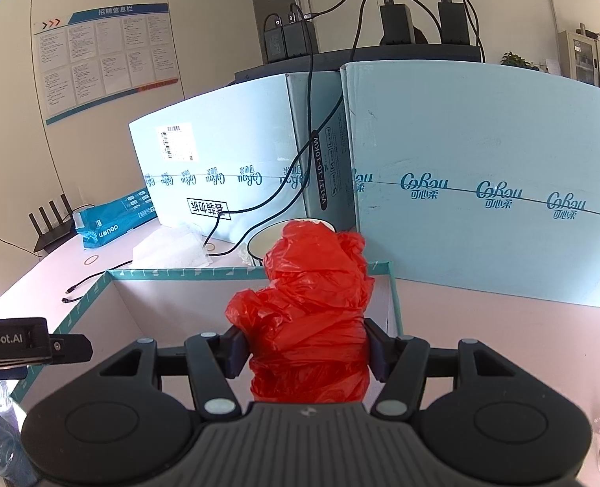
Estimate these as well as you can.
less depth (the spot at (209, 187) vs the spot at (353, 28))	The spot at (209, 187).
distance camera to the spot at (238, 118)	375 mm.
camera range to the spot at (241, 4)	2223 mm.
